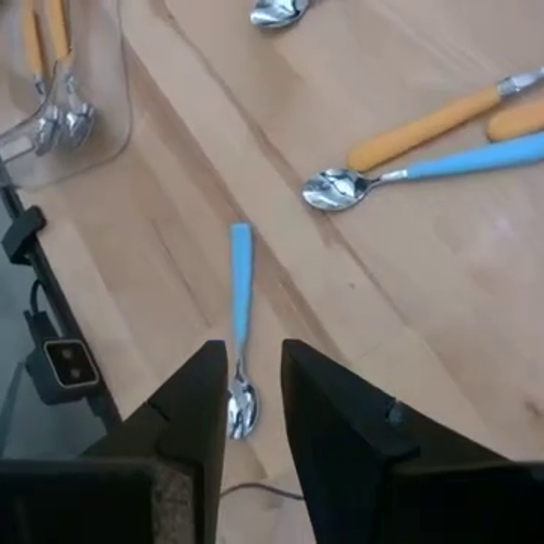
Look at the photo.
1. How far off is the light-blue plastic handle at (526,150) from the hand's fingertips? (Unit: inches) Number only.
10.7
